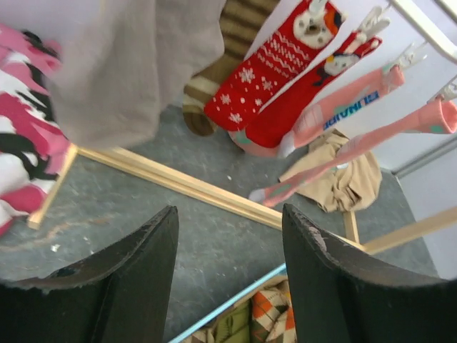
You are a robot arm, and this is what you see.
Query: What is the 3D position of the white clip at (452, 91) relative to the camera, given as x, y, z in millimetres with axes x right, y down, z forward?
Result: 248, -92, 346
